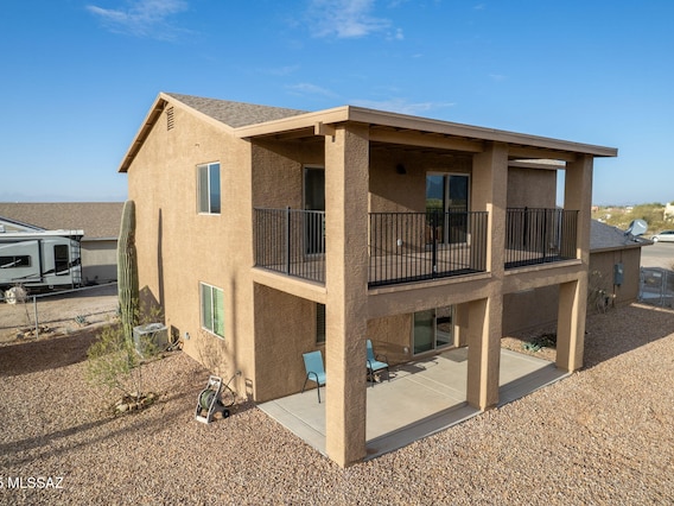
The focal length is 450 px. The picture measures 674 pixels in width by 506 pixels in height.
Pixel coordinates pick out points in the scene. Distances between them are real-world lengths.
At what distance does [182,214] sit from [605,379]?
11.7 meters

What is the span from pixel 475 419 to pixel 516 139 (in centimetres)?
563

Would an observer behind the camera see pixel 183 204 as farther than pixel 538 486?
Yes

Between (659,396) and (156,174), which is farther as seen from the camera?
(156,174)

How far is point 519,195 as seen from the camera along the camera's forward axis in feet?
51.0

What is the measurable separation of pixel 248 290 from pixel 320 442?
11.1 ft

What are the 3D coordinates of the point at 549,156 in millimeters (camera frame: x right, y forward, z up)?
(5109, 10832, 2323)

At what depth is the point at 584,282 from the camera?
11.6 metres

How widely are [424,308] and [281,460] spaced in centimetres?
354

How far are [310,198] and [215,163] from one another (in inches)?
96.5

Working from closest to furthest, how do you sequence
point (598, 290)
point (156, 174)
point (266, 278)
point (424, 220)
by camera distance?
point (266, 278)
point (424, 220)
point (156, 174)
point (598, 290)

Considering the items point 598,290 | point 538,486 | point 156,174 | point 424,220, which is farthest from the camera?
point 598,290

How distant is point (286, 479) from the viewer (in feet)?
22.8

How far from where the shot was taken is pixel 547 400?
386 inches

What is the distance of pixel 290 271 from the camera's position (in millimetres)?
8810

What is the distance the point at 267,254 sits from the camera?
9.70 metres

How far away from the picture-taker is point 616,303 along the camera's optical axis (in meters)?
18.7

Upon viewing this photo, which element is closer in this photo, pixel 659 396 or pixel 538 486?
pixel 538 486

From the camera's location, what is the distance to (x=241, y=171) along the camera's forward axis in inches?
373

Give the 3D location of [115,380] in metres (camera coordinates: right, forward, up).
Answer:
(-4.83, 9.90, -2.78)

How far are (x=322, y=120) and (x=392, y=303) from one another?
3225 mm

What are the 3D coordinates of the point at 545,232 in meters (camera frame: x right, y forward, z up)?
(5.14, 11.15, 0.52)

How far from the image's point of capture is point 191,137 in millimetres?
11550
